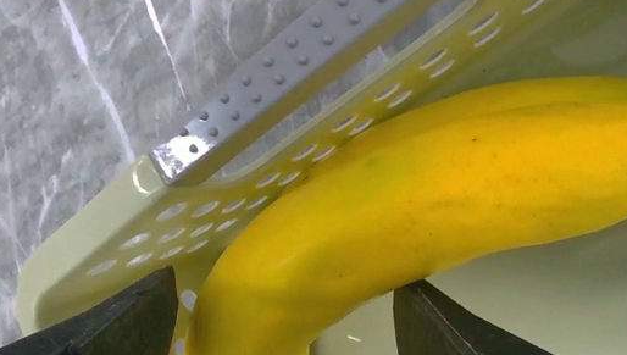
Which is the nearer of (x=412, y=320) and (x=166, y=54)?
(x=412, y=320)

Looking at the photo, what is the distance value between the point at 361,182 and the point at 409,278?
0.026 meters

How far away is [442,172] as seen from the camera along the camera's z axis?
0.116m

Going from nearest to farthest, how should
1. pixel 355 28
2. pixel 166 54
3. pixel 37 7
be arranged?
pixel 355 28 < pixel 166 54 < pixel 37 7

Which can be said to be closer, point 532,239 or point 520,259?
point 532,239

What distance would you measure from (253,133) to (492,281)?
0.335ft

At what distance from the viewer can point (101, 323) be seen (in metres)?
0.098

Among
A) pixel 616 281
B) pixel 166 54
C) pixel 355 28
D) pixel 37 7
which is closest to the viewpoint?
pixel 355 28

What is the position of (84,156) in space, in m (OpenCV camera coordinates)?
(-0.101, -0.009, 0.233)

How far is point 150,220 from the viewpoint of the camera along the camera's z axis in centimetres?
13.3

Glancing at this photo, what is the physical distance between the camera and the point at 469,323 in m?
0.099

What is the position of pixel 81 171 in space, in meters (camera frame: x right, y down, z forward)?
(-0.104, -0.003, 0.235)

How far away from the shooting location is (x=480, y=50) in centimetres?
16.2

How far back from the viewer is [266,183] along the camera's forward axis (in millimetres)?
162

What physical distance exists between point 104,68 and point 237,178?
4.52 inches

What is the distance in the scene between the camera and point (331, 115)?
14.2 cm

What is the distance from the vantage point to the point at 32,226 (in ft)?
0.811

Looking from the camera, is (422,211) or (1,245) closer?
(422,211)

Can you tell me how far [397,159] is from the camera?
0.124 m

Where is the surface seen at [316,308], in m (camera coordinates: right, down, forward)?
(0.001, 0.032, 0.129)

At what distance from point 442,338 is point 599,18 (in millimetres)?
117

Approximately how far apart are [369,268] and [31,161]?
0.627ft

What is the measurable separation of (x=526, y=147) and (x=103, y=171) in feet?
0.592
